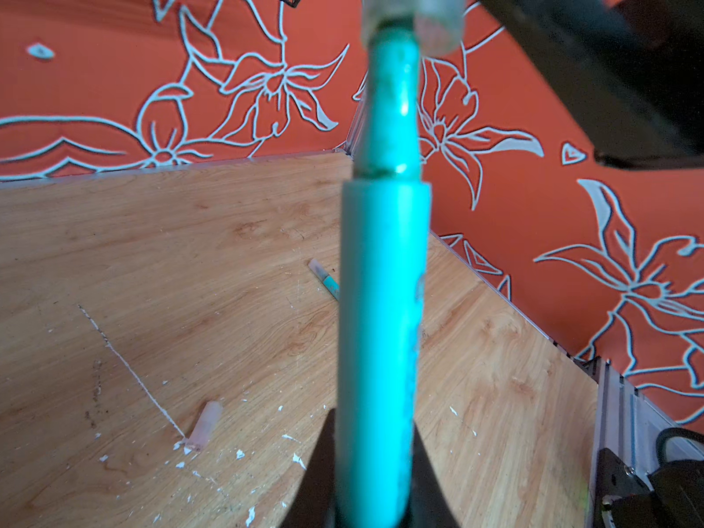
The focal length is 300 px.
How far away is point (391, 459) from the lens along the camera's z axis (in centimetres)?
5.4

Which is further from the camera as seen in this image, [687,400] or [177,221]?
[687,400]

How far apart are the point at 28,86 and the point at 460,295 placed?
652 mm

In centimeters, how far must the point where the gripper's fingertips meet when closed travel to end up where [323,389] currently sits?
26.3

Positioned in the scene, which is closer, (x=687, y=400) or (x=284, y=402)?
(x=284, y=402)

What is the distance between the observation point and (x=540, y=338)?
0.550m

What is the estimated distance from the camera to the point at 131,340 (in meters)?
0.305

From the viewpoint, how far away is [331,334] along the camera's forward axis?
393 millimetres

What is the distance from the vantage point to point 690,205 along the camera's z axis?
0.438 m

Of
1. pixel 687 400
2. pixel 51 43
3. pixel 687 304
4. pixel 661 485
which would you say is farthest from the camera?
pixel 687 400

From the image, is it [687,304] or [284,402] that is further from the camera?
[687,304]

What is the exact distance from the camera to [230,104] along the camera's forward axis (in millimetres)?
514

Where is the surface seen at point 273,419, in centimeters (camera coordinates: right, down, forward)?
(-7.8, 14.5, 30.5)

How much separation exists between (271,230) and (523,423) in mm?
453

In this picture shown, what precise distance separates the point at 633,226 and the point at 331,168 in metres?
0.582

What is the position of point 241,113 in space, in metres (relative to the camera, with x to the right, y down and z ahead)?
(-0.200, -0.257, 0.538)

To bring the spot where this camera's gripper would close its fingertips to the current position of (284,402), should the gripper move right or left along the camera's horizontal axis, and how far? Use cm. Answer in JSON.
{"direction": "left", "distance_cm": 7.3}

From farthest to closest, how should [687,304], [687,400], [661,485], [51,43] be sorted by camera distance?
[687,400]
[687,304]
[51,43]
[661,485]

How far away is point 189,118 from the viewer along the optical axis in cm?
48.5

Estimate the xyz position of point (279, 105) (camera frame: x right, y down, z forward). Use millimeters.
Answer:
(-142, -293, 580)

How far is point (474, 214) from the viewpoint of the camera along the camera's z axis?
2.179 feet

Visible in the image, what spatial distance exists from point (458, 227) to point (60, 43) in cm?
70.4

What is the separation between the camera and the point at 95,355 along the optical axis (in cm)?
28.7

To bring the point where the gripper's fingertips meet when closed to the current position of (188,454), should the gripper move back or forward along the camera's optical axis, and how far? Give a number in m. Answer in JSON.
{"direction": "forward", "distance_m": 0.169}

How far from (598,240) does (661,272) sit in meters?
0.100

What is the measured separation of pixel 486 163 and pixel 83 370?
2.260ft

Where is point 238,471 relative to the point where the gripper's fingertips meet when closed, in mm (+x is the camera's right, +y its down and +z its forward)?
(-102, 122, 174)
